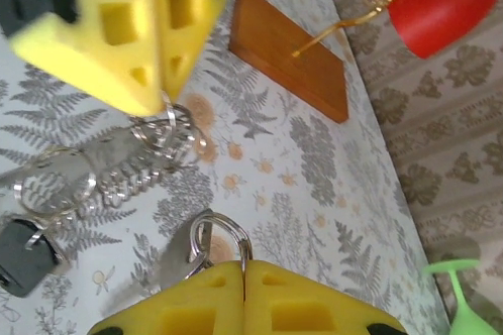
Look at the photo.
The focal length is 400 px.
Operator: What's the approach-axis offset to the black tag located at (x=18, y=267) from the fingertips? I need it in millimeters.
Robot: 104 millimeters.
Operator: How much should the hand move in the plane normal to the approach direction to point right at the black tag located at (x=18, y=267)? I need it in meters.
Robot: Move the gripper 0.129 meters left and 0.097 meters down.
